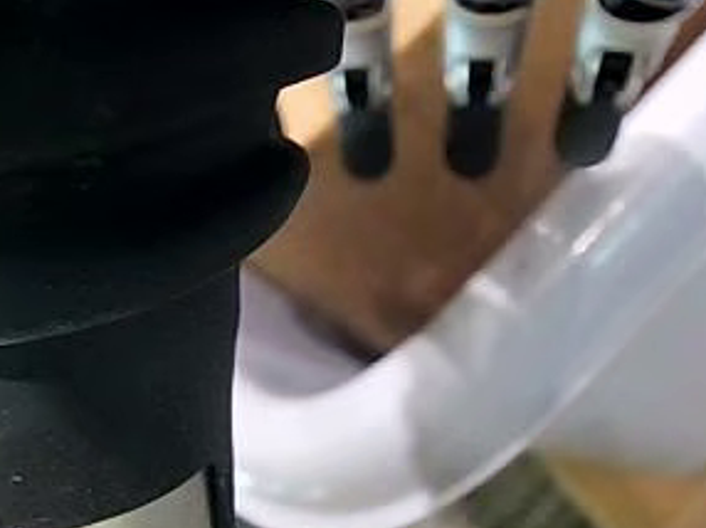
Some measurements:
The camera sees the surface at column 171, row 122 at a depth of 6.3 cm.
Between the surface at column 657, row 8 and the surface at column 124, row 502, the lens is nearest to the surface at column 124, row 502.
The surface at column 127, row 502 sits 8.5 cm from the camera.
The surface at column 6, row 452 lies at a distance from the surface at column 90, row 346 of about 1.5 cm.
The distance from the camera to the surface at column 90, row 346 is 7.3 cm.
